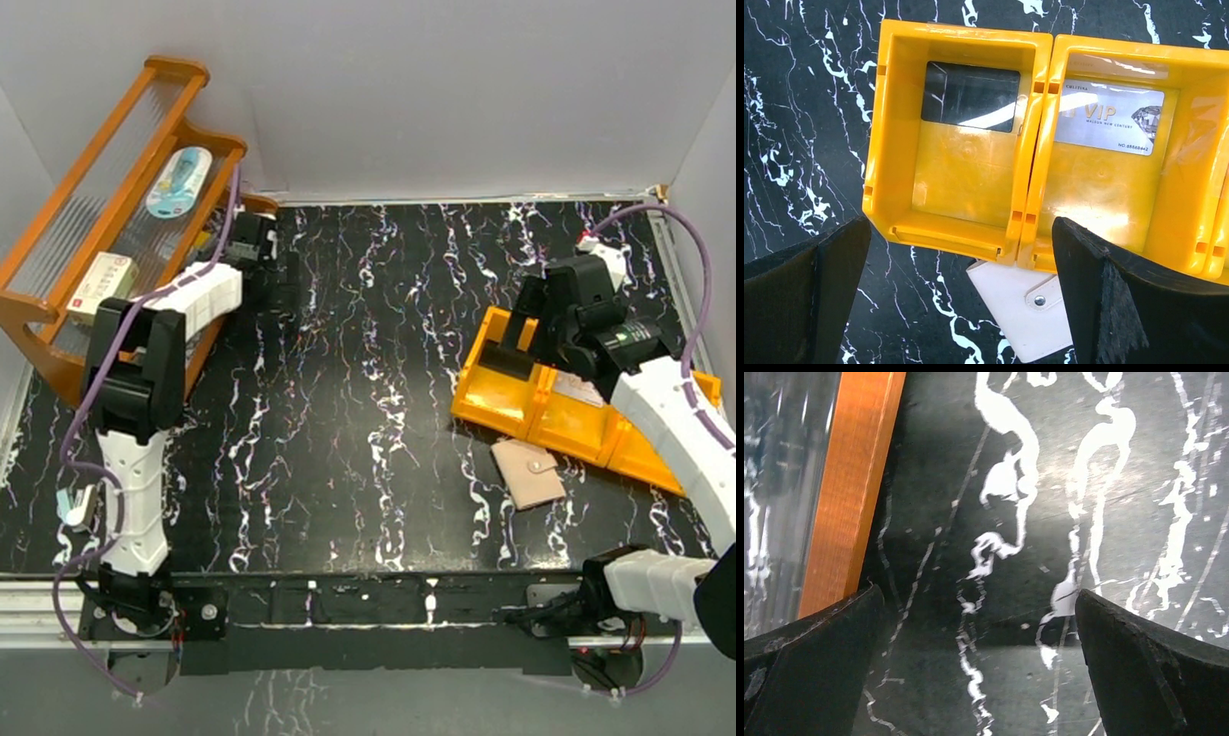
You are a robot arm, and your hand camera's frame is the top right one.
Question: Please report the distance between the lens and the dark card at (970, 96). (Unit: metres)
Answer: 0.300

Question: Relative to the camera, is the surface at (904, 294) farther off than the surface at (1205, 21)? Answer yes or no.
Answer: yes

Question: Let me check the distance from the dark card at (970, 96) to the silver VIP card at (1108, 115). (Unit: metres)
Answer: 0.121

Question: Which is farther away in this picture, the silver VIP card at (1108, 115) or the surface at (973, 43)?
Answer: silver VIP card at (1108, 115)

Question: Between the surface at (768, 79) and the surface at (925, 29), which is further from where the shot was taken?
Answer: surface at (768, 79)

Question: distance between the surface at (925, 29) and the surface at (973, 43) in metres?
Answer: 0.035

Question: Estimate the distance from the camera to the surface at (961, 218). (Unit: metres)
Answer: 0.317

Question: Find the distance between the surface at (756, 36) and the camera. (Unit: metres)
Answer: 0.326

